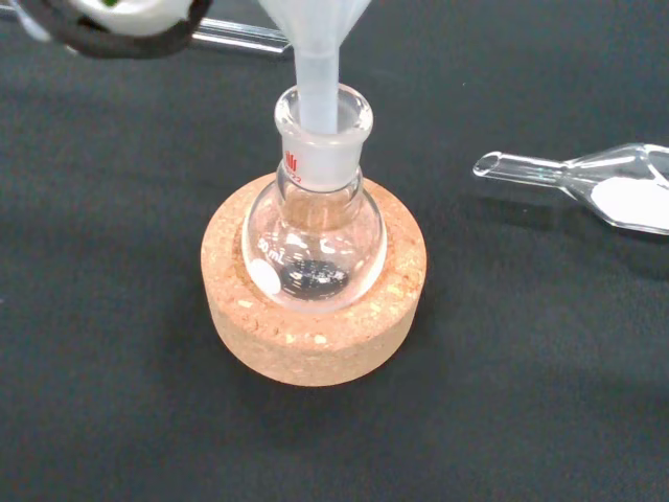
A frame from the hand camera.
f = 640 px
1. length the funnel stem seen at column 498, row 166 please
36 mm
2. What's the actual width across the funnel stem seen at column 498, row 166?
11 mm
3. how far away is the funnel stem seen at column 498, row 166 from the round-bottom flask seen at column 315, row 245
110 mm
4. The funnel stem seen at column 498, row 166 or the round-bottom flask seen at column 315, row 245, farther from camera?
the funnel stem
